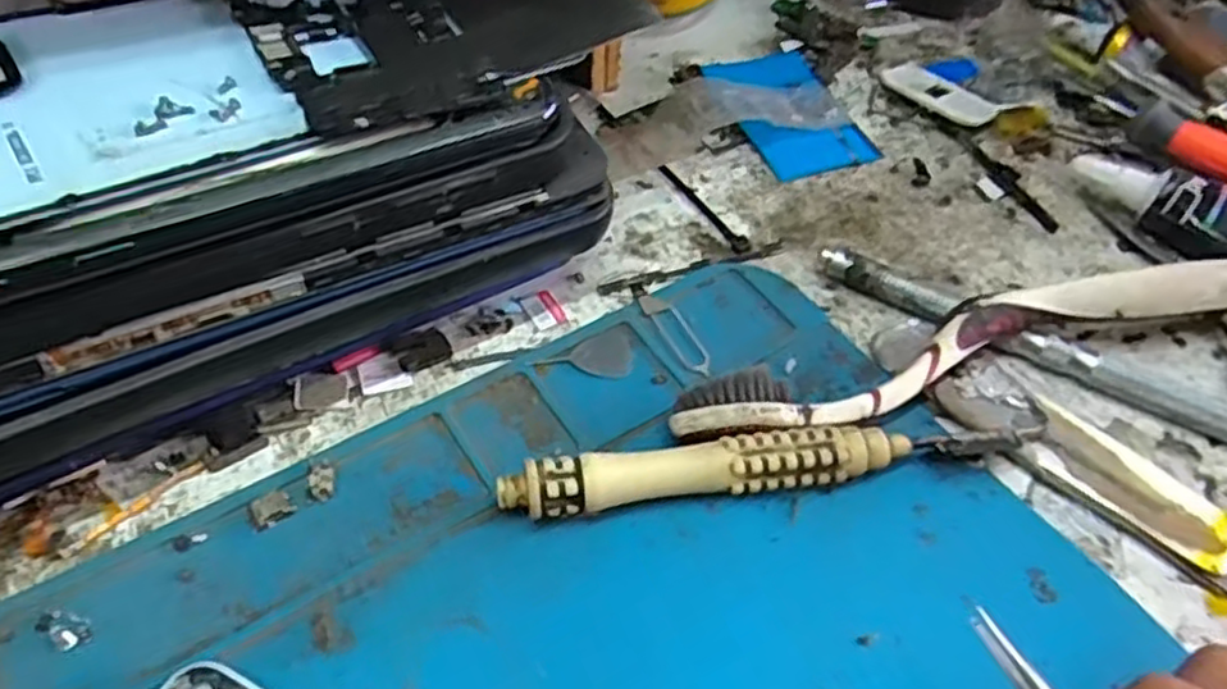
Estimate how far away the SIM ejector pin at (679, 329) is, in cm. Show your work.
Edges: (649, 294), (708, 376)
True span across the view ~ 2.7 cm
Apparent span = sqrt((708 - 649)**2 + (376 - 294)**2) = 101 px
Focal length ~ 860 px
Depth = focal length * true span / apparent span = 860 * 2.7 / 101 = 23.0 cm
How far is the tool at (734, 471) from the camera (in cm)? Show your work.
Edges: (494, 496), (1039, 430)
True span across the view ~ 12.5 cm
Apparent span = sqrt((1039 - 494)**2 + (496 - 430)**2) = 549 px
Depth = focal length * true span / apparent span = 860 * 12.5 / 549 = 19.6 cm
